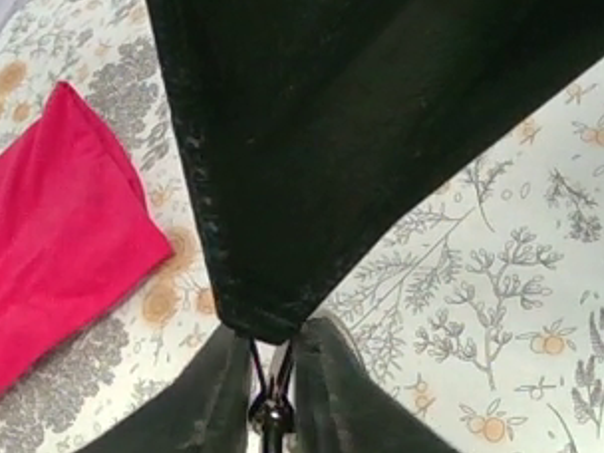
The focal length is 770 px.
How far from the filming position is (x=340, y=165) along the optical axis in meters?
0.11

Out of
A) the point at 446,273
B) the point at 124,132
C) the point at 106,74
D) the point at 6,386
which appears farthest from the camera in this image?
the point at 106,74

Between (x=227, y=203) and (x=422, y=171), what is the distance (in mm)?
29

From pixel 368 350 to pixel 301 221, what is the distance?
0.36 meters

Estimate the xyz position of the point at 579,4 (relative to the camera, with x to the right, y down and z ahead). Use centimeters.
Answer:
(3.4, -2.7, 9.4)

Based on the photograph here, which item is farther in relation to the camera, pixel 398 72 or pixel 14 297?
pixel 14 297

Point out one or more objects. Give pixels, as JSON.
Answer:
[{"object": "thin silver keyring", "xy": [277, 436]}]

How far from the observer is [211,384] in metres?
0.10

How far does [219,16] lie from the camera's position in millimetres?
93

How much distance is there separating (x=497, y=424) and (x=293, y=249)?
33.9cm

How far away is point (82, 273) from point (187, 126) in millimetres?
487

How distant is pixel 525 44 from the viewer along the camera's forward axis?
10.0cm

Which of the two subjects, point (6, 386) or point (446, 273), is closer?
point (446, 273)

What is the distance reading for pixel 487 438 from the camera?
0.42m

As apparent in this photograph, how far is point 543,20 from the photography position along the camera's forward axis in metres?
0.10

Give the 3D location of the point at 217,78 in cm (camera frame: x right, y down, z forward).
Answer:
(-1.1, -1.9, 9.7)

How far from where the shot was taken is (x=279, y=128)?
0.346ft

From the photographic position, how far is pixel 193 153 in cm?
10.5
